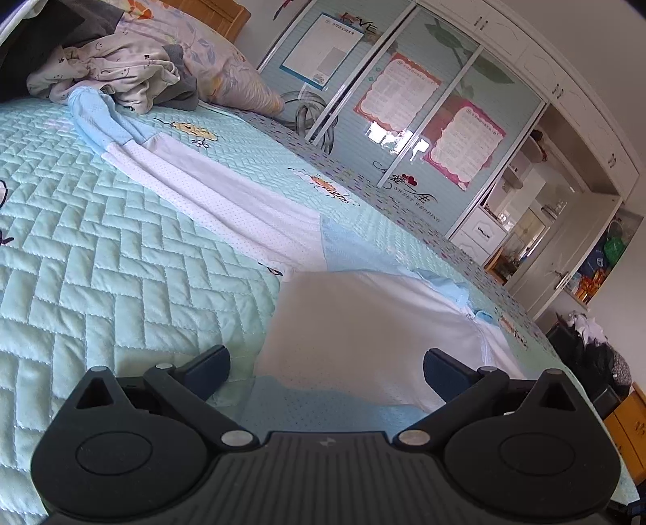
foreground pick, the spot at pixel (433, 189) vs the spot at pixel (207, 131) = the spot at pixel (207, 131)
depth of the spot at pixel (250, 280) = 0.21 meters
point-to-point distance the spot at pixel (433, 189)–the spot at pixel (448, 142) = 0.40 meters
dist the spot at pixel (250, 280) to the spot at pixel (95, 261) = 0.11 meters
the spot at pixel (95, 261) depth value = 0.13 meters
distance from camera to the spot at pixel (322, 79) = 1.97 meters
